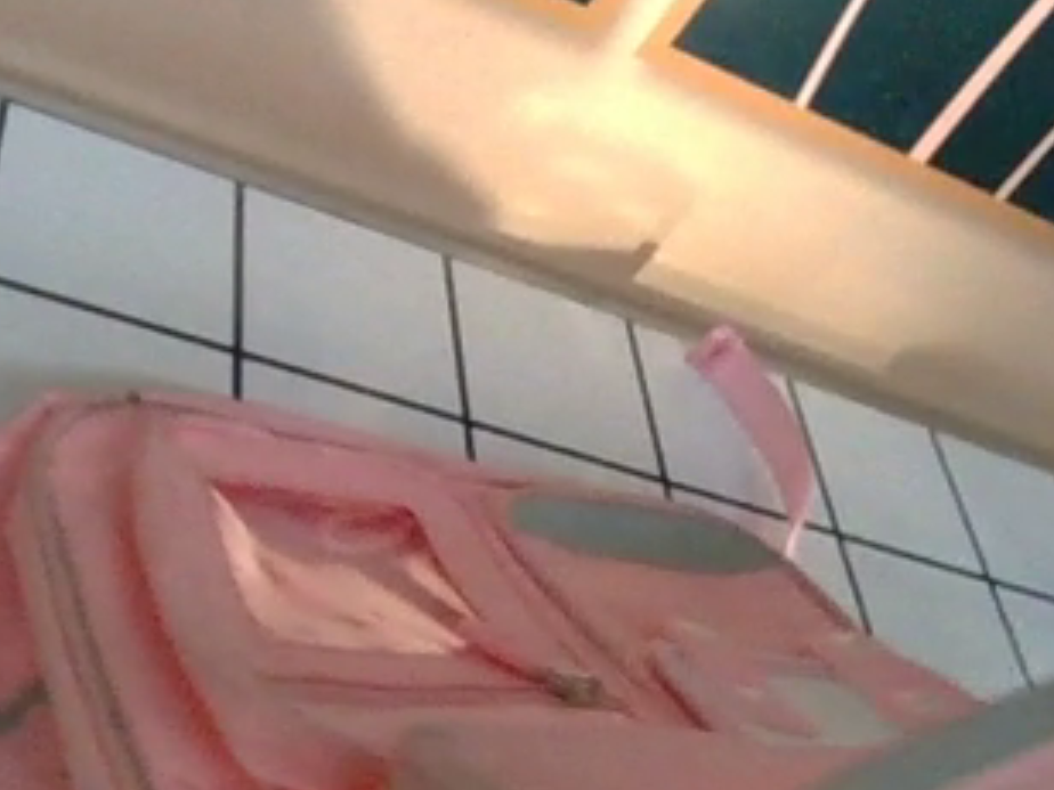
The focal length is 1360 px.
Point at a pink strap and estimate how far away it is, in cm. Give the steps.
Position in the image: (720, 357)
Edge pixels: (713, 330), (806, 513)
Size in pixels = √((806 - 713)² + (513 - 330)²) = 205 px
Actual size ≈ 10.1 cm
Depth = focal length × actual size / size in pixels = 1360 × 10.1 / 205 = 67.0 cm
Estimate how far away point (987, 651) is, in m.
0.633
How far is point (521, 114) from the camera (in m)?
0.596
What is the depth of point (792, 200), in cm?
64.4
